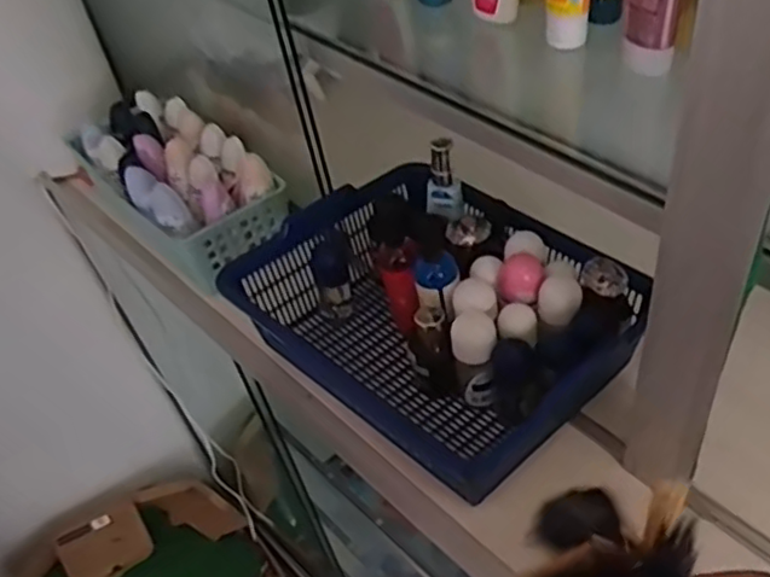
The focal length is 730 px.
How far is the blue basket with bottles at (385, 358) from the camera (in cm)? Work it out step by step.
Edge pixels: (302, 208), (572, 419)
Physical size: about 31.9 cm
Size in the image = sqrt((572 - 302)^2 + (419 - 208)^2) = 343 px
Distance = focal length * physical size / size in the image = 730 * 31.9 / 343 = 67.9 cm
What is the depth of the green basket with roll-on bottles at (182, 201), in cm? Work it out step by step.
Edge pixels: (113, 104), (271, 238)
Physical size: about 23.6 cm
Size in the image = sqrt((271 - 113)^2 + (238 - 104)^2) = 207 px
Distance = focal length * physical size / size in the image = 730 * 23.6 / 207 = 83.2 cm
